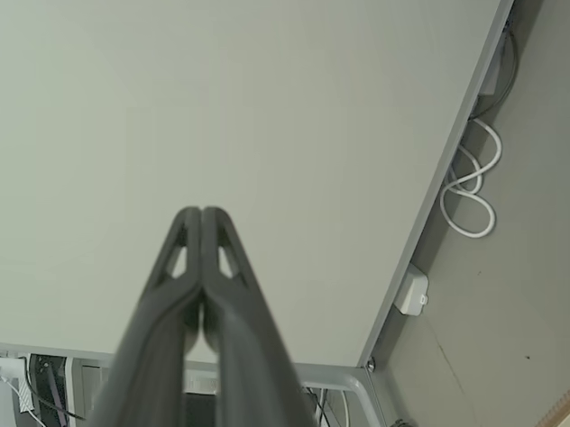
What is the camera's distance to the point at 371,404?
1.01 m

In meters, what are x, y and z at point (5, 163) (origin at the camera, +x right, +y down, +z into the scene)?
(-0.481, -0.086, 0.686)

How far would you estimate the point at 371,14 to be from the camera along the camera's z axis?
2.217 feet

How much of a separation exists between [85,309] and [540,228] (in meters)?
0.83

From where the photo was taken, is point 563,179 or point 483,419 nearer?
point 563,179

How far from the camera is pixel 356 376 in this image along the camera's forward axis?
1.07m

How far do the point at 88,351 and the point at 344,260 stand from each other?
23.72 inches

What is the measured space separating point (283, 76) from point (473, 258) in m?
0.47

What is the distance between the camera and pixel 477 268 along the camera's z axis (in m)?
0.83

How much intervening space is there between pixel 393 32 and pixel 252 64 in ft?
0.72

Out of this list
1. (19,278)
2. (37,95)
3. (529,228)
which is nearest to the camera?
(37,95)

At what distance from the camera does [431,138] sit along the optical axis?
80.0 cm

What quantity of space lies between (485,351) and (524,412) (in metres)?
0.11

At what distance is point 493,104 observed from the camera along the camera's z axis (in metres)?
0.82

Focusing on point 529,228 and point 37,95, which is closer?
point 37,95

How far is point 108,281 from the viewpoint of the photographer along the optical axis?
2.791 feet

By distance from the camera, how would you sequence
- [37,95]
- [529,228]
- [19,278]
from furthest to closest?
[19,278] > [529,228] > [37,95]

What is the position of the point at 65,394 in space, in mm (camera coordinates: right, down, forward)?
(-583, 488, 1098)

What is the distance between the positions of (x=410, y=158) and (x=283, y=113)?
9.64 inches

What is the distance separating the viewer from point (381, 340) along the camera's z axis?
1.16 meters

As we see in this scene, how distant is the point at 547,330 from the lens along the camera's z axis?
67.7 cm

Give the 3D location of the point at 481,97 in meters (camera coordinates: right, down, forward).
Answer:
(0.342, -0.206, 0.837)

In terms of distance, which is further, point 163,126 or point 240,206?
point 240,206
